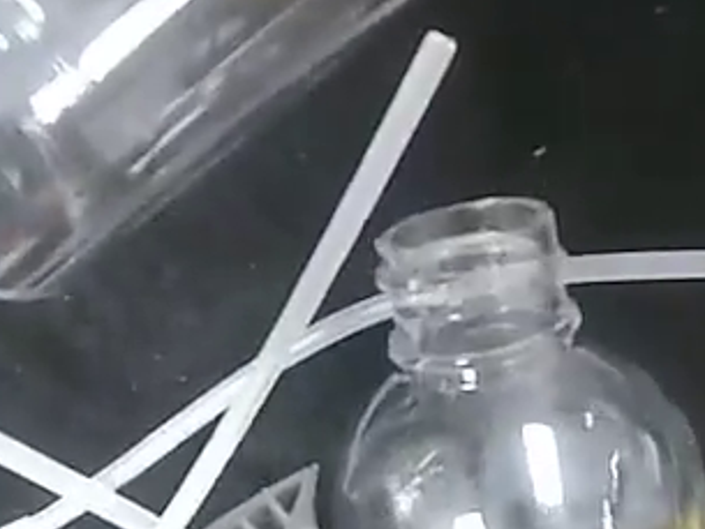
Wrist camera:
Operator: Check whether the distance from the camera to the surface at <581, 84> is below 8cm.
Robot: No
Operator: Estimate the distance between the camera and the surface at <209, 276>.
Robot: 16.9cm
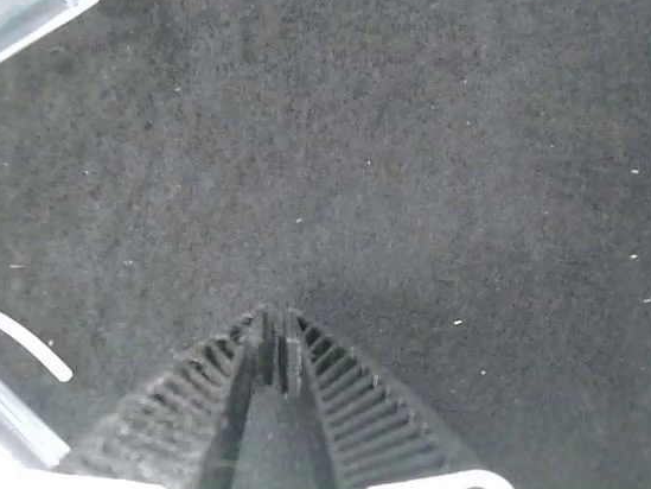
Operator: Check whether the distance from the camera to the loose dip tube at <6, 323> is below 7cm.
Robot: No
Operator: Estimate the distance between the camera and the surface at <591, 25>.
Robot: 14.2cm
